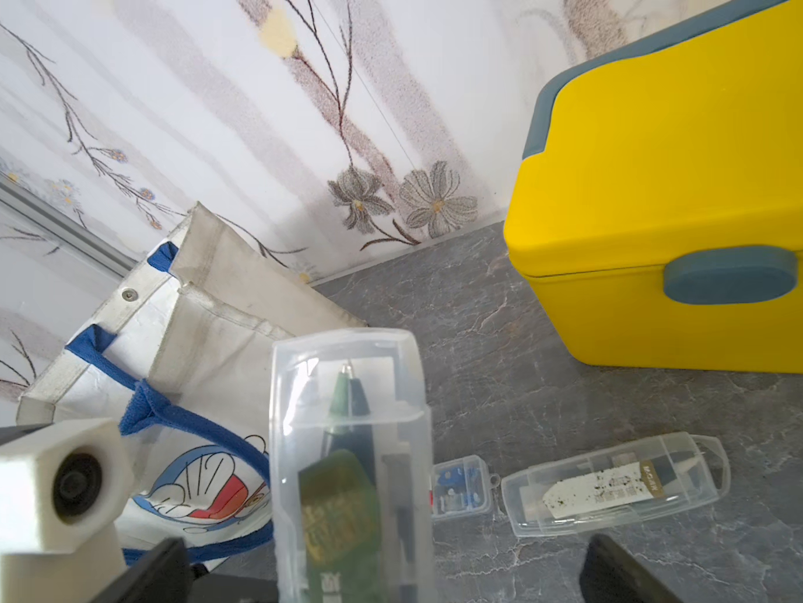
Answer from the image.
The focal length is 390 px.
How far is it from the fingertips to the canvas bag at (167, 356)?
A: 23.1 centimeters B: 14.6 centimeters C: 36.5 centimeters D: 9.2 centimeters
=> A
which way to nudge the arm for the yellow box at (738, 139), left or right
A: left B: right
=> B
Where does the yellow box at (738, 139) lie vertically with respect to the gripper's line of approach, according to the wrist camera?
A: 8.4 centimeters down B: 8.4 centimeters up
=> B
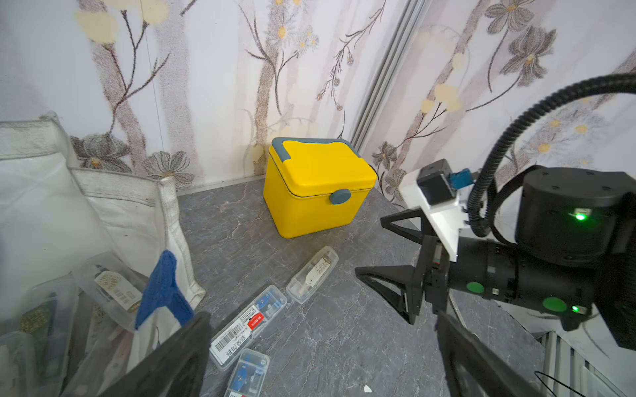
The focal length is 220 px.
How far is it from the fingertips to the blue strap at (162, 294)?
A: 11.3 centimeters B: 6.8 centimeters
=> A
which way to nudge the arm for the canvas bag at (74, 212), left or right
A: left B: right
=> A
